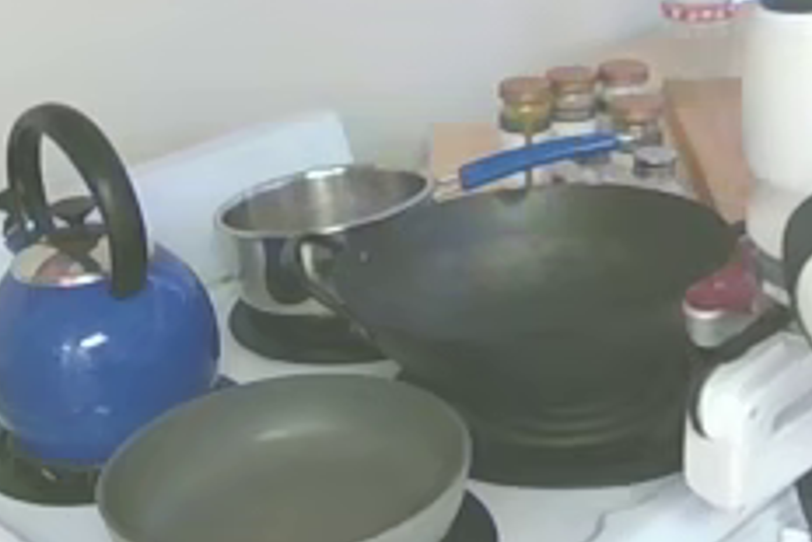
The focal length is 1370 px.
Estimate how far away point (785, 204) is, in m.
0.642
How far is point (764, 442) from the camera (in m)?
0.672
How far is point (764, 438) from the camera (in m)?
0.671
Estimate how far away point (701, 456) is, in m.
0.681
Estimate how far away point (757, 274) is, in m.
0.679
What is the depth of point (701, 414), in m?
0.661
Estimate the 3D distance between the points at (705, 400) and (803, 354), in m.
0.056
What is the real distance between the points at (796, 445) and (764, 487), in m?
0.027
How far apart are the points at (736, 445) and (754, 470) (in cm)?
2.3
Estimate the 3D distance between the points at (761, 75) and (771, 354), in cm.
14.2
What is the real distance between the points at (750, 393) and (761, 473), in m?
0.051
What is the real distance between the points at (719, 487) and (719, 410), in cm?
4.3
